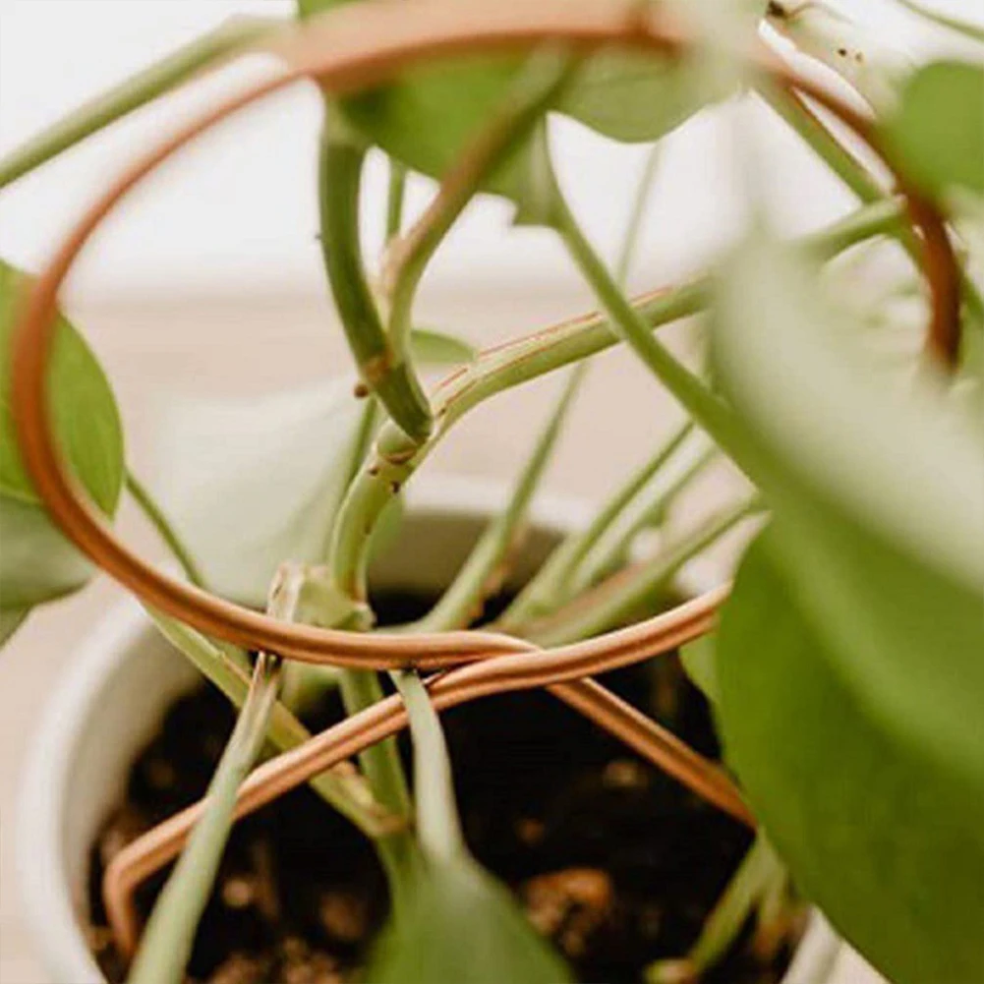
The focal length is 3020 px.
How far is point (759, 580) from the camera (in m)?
0.380
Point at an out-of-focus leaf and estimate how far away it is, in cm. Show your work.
Pixel: (257, 479)
Edge pixels: (198, 560), (339, 378)
Apparent size = sqrt((339 - 198)^2 + (560 - 378)^2) = 230 px
True size ≈ 4.0 cm
Distance from the camera = focal length * true size / apparent size = 3020 * 4.0 / 230 = 52.5 cm
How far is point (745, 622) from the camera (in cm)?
38.4
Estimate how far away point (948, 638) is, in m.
0.316
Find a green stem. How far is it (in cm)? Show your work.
Pixel: (509, 376)
Edge pixels: (335, 523), (879, 203)
Apparent size = sqrt((879 - 335)^2 + (523 - 203)^2) = 631 px
True size ≈ 9.0 cm
Distance from the camera = focal length * true size / apparent size = 3020 * 9.0 / 631 = 43.1 cm
